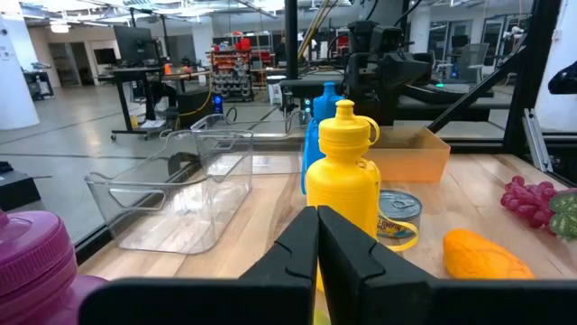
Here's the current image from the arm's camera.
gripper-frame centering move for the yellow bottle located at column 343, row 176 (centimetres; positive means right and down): [+3.5, +4.3]
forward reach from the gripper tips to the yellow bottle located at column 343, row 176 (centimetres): 14.5
